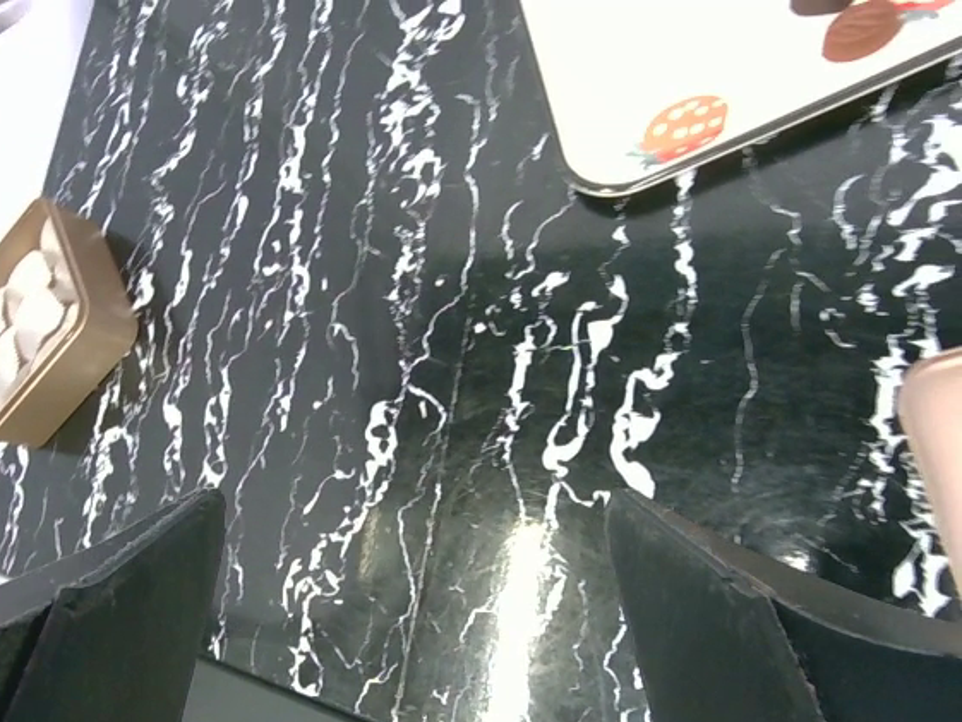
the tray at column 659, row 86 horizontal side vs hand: right
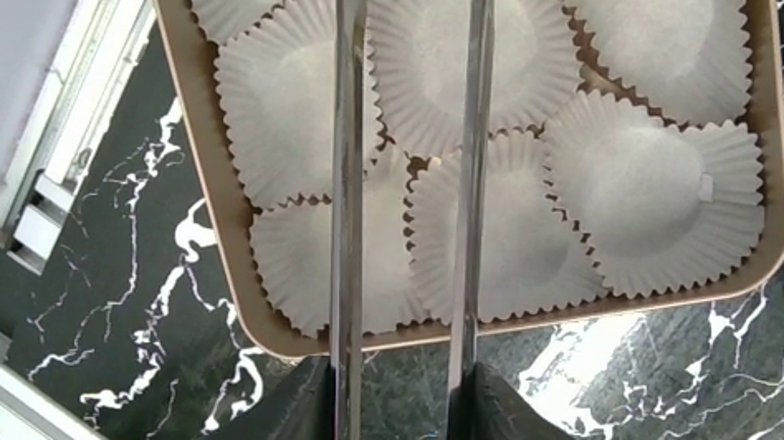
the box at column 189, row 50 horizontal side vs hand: left
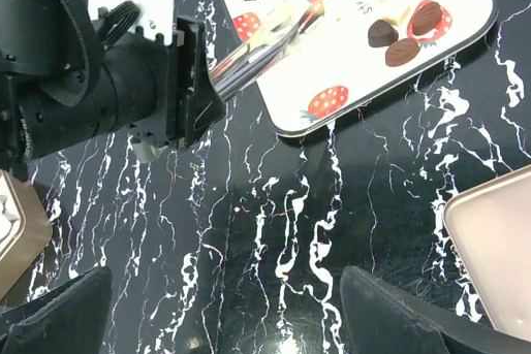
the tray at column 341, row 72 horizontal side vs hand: right
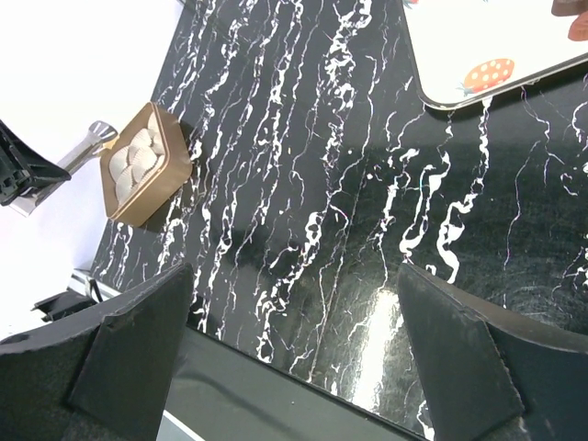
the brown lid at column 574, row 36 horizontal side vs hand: right
